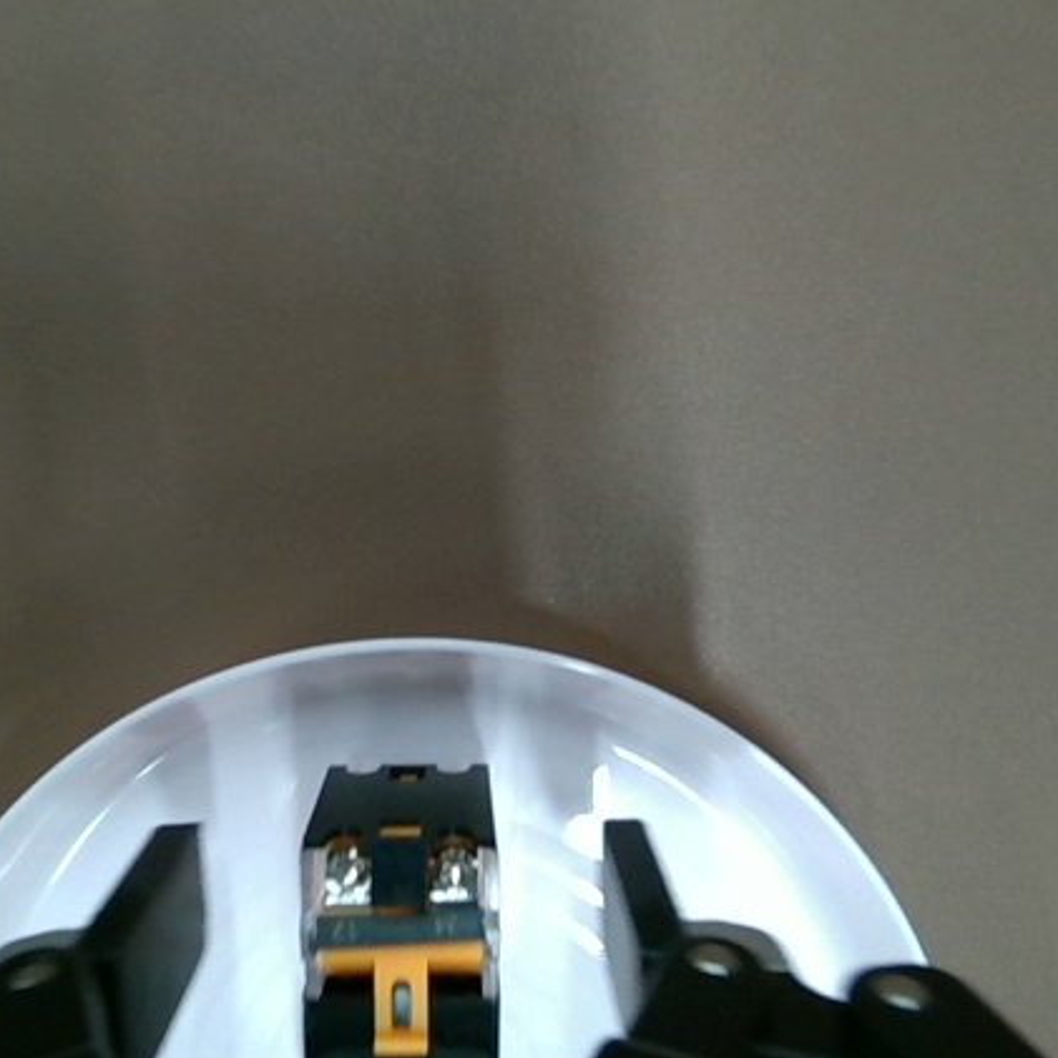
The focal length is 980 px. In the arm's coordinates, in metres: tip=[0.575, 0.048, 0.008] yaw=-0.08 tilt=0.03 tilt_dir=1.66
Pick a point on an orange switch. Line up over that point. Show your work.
Orange switch: at (400, 931)
Where the gripper would land: (399, 860)
Gap right in the image ≈ 0.002 m
Gap up in the image ≈ 0.001 m
Image right, in the arm's axes = (cos(yaw), sin(yaw)) = (cos(-0.08), sin(-0.08)) = (0.997, -0.080)
Image up, in the arm's axes = (-sin(yaw), cos(yaw)) = (0.080, 0.997)
Move = gap right × image right + gap up × image up = 0.002 × (0.997, -0.080) + 0.001 × (0.080, 0.997) = (0.002, 0.001) m
Target = tip + move = (0.575, 0.048) + (0.002, 0.001) = (0.577, 0.049) m
Distance to move = √(0.002² + 0.001²) = 0.002 m
Lined up already (within 0.02 m)? 0.002 < 0.02, so yes
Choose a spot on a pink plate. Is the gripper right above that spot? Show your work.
Pink plate: at (81, 818)
Where the gripper would land: (399, 860)
Gap right in the image ≈ -0.053 m
Gap up in the image ≈ 0.008 m
Image right, in the arm's axes = (cos(yaw), sin(yaw)) = (cos(-0.08), sin(-0.08)) = (0.997, -0.080)
Image up, in the arm's axes = (-sin(yaw), cos(yaw)) = (0.080, 0.997)
Move = gap right × image right + gap up × image up = -0.053 × (0.997, -0.080) + 0.008 × (0.080, 0.997) = (-0.052, 0.012) m
Target = tip + move = (0.575, 0.048) + (-0.052, 0.012) = (0.523, 0.060) m
Distance to move = √((-0.052)² + 0.012²) = 0.053 m
Lined up (within 0.02 m)? 0.053 ≥ 0.02, so no
